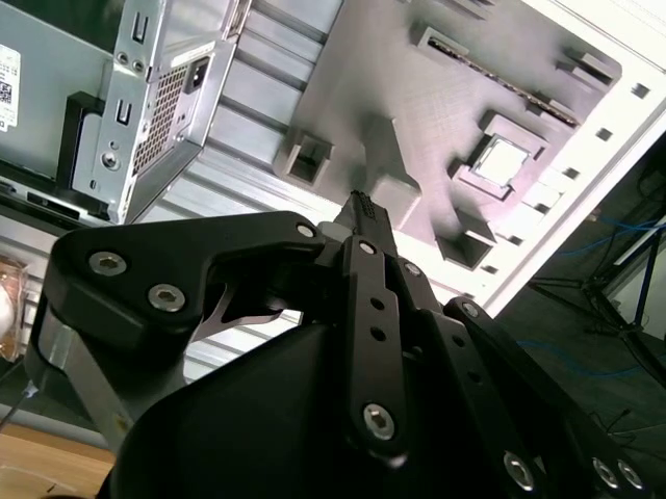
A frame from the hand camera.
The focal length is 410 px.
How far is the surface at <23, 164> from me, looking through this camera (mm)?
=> 214 mm.
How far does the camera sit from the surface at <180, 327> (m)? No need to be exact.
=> 0.07 m.
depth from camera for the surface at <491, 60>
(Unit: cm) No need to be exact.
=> 32 cm.
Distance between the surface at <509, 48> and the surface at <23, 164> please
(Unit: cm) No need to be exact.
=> 33 cm.
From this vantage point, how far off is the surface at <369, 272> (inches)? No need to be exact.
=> 4 in.
